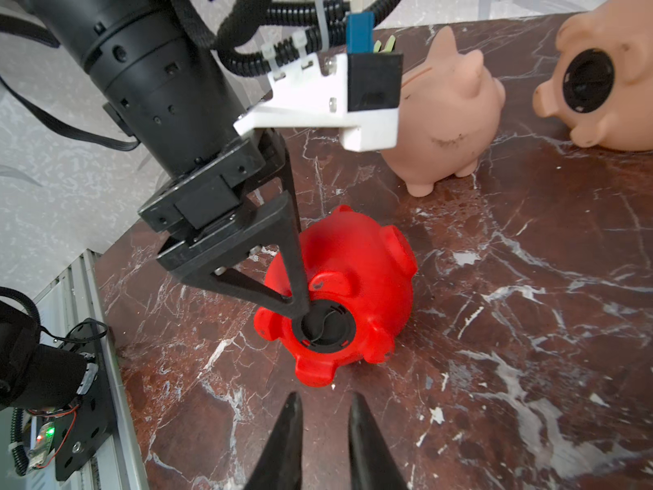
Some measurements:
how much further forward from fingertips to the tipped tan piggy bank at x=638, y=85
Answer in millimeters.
155

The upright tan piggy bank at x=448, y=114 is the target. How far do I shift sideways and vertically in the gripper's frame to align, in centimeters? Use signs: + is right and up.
(+10.5, +7.7)

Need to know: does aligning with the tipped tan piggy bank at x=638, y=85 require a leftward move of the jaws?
no

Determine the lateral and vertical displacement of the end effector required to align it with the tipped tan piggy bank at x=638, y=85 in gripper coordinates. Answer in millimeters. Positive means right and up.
(+217, +96)

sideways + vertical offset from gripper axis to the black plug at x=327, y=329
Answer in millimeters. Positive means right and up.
(+2, -45)

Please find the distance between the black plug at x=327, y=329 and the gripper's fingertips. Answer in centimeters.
9.6

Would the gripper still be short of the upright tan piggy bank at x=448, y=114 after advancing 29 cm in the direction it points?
no

